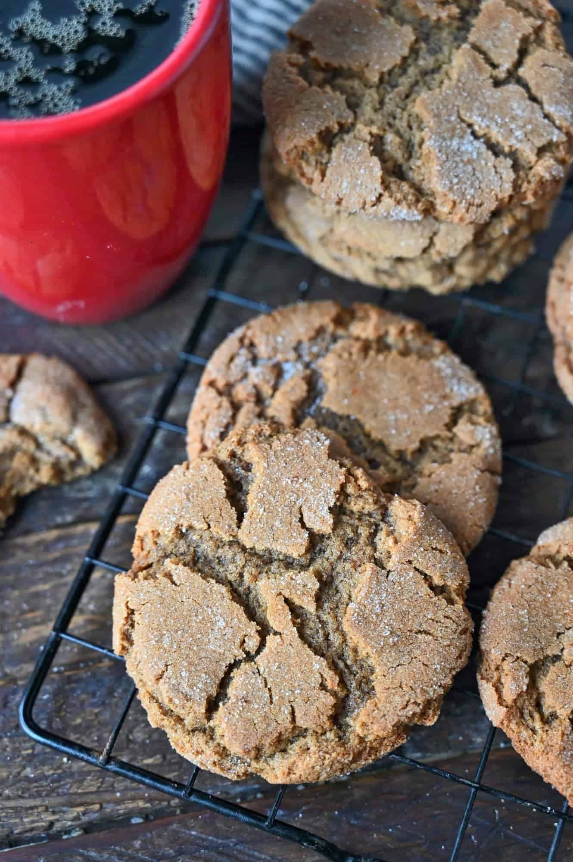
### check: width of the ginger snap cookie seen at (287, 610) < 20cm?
Yes

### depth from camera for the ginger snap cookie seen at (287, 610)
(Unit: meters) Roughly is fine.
Around 0.28m.

